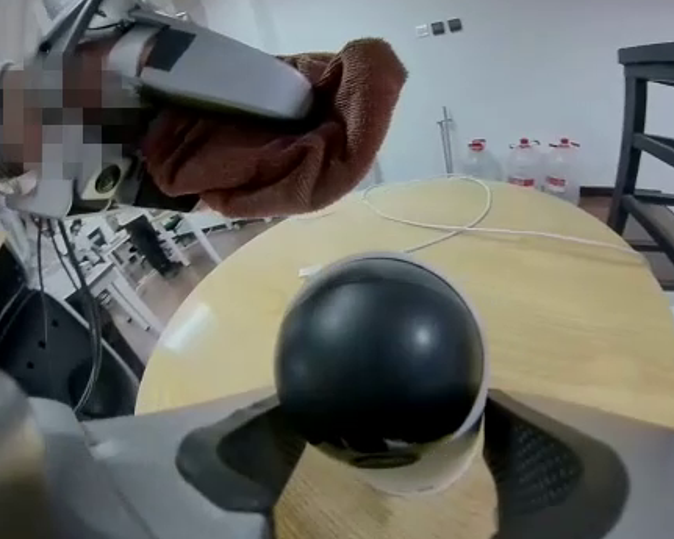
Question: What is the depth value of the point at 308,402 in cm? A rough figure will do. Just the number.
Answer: 6

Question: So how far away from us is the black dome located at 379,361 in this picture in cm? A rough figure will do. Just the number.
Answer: 6

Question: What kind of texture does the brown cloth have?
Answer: A fuzzy, ribbed texture

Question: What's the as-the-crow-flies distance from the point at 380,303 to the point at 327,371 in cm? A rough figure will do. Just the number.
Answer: 2

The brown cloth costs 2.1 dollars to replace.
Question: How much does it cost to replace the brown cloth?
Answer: 2.1 dollars

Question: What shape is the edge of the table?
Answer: The table has a curved, rounded edge.

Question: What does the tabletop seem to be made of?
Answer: The tabletop seems to be made of light-coloured wood.

